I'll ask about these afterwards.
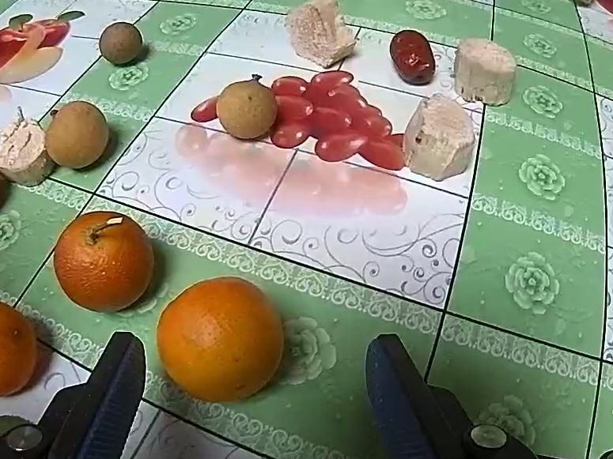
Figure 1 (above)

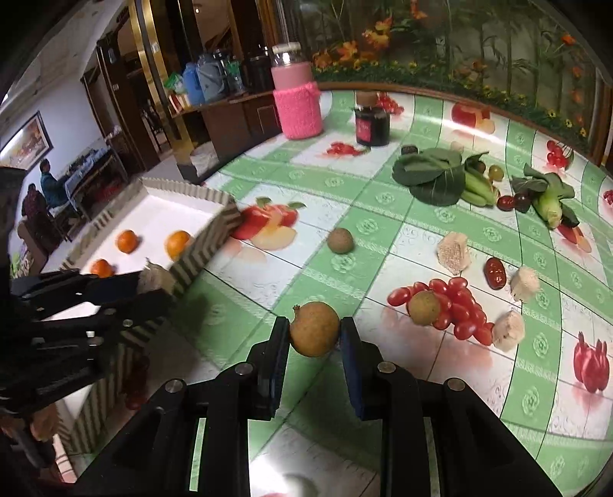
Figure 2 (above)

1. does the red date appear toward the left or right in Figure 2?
right
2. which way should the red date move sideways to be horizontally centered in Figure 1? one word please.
left
